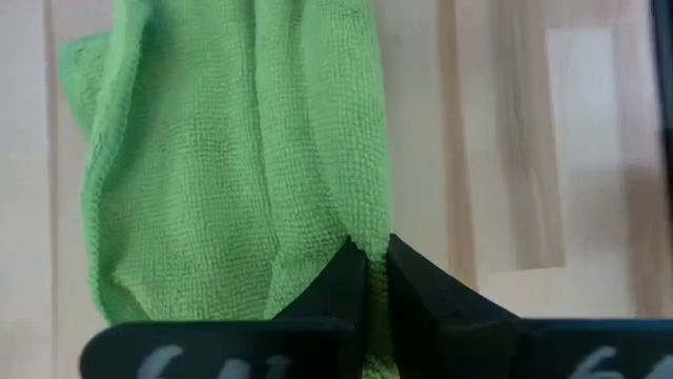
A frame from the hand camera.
distance camera pixel x=532, y=206
Use millimetres. 151 millimetres.
Distance between pixel x=230, y=39 and the pale wooden tabletop @ x=506, y=137 please
Use millimetres. 123 millimetres.
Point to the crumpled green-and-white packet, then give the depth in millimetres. Not in frame.
Can you tell how far pixel x=223, y=279 is from the camera in millimetres? 125 millimetres.
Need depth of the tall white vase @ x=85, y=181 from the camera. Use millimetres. Not found.
